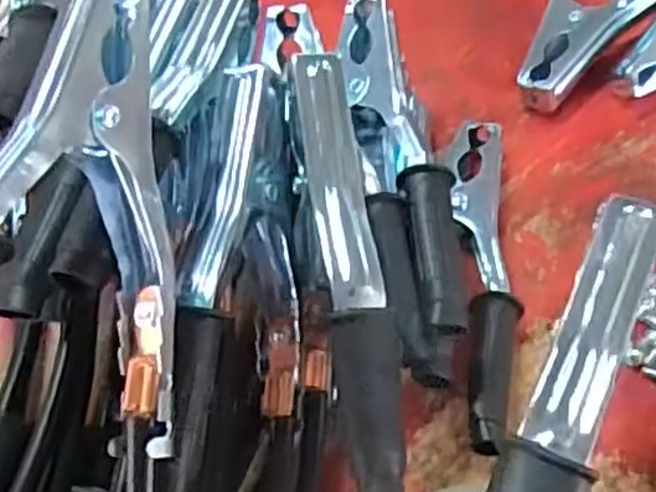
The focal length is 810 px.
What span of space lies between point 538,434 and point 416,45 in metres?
0.27

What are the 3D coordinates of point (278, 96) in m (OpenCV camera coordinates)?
(-0.018, -0.053, 0.286)

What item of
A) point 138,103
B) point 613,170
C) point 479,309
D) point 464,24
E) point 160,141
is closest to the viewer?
point 138,103

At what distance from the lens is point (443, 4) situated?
43.0 centimetres

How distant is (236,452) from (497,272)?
0.421 feet

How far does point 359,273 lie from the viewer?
0.854 feet

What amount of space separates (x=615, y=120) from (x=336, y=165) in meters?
0.18

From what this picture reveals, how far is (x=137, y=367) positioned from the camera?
23.1 centimetres

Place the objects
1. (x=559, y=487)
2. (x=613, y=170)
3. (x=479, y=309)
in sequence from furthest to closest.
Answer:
(x=613, y=170) > (x=479, y=309) > (x=559, y=487)

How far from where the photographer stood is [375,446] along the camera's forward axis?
251 millimetres

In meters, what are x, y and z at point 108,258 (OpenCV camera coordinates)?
(-0.065, 0.004, 0.239)

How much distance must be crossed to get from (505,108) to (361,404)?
198 millimetres

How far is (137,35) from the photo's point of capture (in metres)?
0.23

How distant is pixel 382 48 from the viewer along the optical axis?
12.86 inches

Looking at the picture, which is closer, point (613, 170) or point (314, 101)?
point (314, 101)

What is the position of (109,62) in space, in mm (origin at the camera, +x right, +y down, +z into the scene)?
(-60, -51, 224)

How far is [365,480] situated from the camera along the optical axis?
0.819 feet

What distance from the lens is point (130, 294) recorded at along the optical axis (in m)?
0.24

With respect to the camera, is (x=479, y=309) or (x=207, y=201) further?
(x=479, y=309)

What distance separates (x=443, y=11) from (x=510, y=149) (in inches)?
3.66

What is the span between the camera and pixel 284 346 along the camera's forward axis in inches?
11.86

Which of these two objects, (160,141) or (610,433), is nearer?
(160,141)

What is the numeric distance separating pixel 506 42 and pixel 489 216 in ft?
0.38
